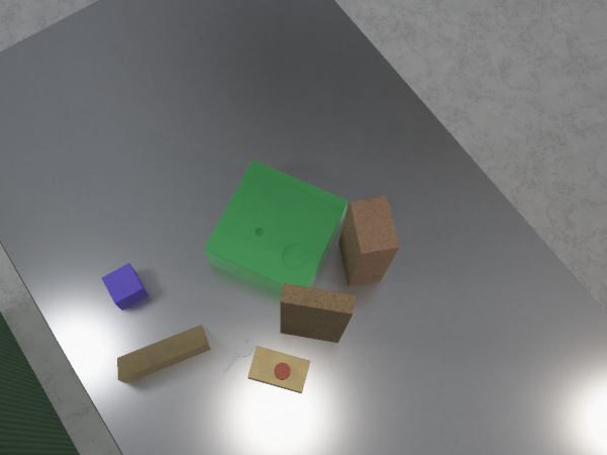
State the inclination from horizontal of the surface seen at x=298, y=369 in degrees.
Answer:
0 deg
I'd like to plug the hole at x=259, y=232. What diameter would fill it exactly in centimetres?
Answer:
1.3 centimetres
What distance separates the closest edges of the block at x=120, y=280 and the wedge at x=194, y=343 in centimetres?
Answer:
6.2 centimetres
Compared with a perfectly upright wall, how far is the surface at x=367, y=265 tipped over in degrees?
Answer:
0 deg
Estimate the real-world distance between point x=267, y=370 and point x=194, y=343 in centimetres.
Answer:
10.6 centimetres
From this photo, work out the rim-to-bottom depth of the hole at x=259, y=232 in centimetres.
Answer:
0.7 centimetres
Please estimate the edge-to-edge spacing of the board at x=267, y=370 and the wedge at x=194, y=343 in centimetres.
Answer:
6.3 centimetres
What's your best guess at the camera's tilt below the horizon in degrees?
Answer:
70 deg
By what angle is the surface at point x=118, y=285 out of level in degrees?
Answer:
0 deg
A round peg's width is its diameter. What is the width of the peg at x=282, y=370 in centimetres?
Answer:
2.2 centimetres
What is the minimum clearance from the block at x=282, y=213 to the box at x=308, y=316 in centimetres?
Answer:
2.1 centimetres
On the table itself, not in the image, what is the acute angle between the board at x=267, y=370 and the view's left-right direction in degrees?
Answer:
15 deg
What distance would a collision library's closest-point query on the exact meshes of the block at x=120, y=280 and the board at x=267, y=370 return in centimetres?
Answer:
17.5 centimetres
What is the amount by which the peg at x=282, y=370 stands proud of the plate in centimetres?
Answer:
1.0 centimetres
